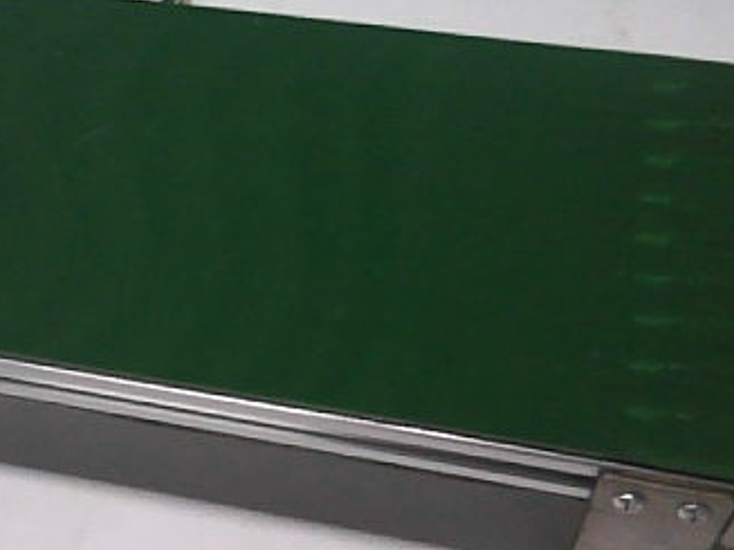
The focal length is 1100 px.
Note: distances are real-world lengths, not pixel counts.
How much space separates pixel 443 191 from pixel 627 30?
0.591 feet

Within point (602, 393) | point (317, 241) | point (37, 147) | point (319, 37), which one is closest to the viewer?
point (602, 393)

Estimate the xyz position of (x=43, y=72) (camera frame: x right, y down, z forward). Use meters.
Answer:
(-0.107, -0.067, 0.362)

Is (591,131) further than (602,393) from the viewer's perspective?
Yes

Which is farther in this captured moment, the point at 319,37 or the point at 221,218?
the point at 319,37

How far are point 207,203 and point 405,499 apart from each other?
11.1 cm

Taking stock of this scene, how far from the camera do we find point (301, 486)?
0.345 m

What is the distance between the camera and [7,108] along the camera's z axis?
13.89 inches

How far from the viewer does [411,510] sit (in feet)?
1.123

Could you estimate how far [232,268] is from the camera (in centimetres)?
31.4

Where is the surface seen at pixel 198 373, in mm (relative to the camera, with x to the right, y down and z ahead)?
(-45, 27, 293)

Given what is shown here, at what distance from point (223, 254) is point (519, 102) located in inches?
4.15

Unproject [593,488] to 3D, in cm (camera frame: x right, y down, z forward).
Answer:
(5.8, 5.5, 28.3)

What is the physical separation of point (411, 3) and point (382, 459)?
9.95 inches

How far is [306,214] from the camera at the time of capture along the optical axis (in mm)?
326

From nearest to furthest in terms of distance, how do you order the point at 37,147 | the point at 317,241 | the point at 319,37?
the point at 317,241 → the point at 37,147 → the point at 319,37

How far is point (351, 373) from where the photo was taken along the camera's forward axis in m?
0.293

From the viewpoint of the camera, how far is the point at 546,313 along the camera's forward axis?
0.304 metres

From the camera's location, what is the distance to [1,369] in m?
0.299

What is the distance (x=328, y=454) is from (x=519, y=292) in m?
0.069

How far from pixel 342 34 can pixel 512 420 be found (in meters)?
0.151

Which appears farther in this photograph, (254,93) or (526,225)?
(254,93)

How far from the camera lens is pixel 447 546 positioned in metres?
0.336
